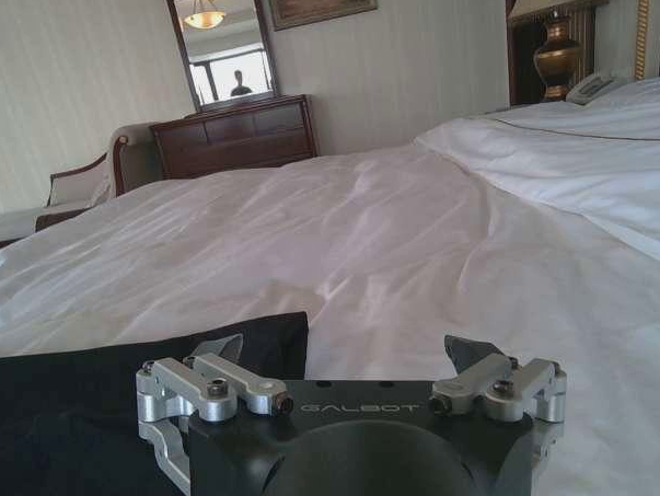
(1) Given 80 cm, is the point at (247,183) nearer the camera than that?
Solution: no
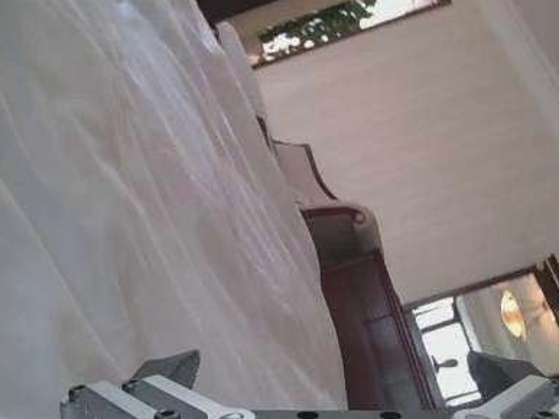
(2) Given 50 cm, is the point at (275,246) nearer the camera than that?
Solution: no
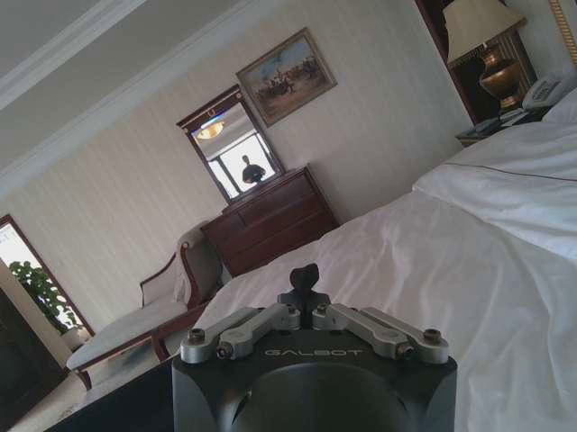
(3) Given 600 cm, is the point at (363,76) nearer the camera than that?
Solution: yes
